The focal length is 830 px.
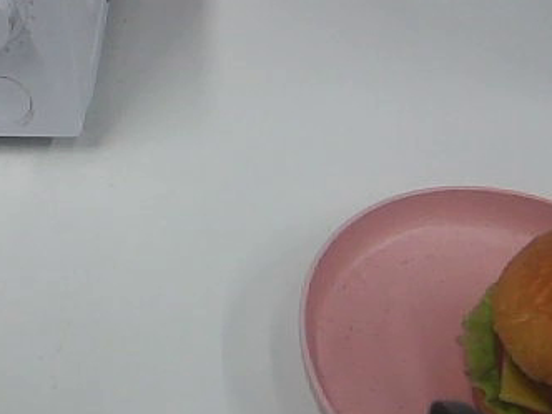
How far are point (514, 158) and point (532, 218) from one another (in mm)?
75

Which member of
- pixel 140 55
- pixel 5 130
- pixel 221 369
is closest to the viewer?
pixel 221 369

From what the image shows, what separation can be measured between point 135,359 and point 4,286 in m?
0.089

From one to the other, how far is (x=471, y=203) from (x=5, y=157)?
0.285 m

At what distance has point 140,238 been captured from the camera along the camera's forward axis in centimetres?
47.6

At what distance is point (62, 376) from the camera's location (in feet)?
1.330

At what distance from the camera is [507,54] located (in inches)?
24.80

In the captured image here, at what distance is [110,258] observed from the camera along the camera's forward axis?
18.22 inches

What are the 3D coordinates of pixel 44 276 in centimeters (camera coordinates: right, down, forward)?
(-12.8, 3.9, 45.0)

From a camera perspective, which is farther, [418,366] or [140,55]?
[140,55]

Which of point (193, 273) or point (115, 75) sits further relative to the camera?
point (115, 75)

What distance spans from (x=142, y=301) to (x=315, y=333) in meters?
0.095

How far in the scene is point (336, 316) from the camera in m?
0.436

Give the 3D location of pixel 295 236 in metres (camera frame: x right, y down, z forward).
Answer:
(0.011, 0.017, 0.485)

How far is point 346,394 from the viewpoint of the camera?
15.87 inches

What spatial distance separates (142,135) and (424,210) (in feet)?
0.616

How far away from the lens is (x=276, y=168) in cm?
52.6

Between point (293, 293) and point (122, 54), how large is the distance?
0.250 meters

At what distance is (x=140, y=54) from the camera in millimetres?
606

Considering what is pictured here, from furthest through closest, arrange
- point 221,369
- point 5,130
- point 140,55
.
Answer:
1. point 140,55
2. point 5,130
3. point 221,369

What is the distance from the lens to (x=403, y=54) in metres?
0.623

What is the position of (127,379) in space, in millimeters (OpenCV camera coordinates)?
(-74, 86, 407)

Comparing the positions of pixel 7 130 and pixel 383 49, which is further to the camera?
pixel 383 49
